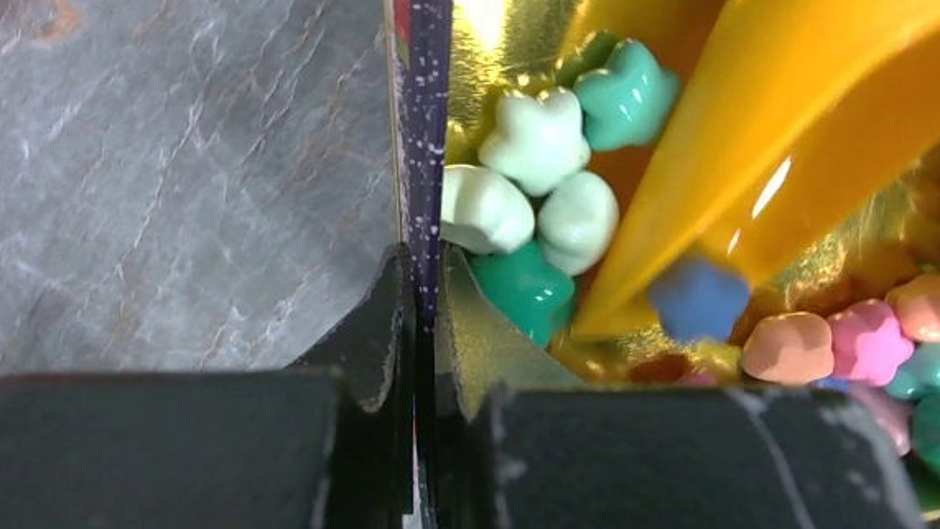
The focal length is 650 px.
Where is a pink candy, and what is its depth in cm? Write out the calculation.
Position in the image: (873, 346)
Endpoints: (868, 300), (876, 385)
Apparent span = √((876 − 868)² + (385 − 300)²) = 85 px
Physical span ≈ 2.4 cm
Depth = focal length × physical span / apparent span = 650 × 2.4 / 85 = 18.4 cm
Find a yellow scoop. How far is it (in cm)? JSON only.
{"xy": [817, 93], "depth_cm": 14.9}
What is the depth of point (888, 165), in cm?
18.1
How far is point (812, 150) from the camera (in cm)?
18.0
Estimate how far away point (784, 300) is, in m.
0.20
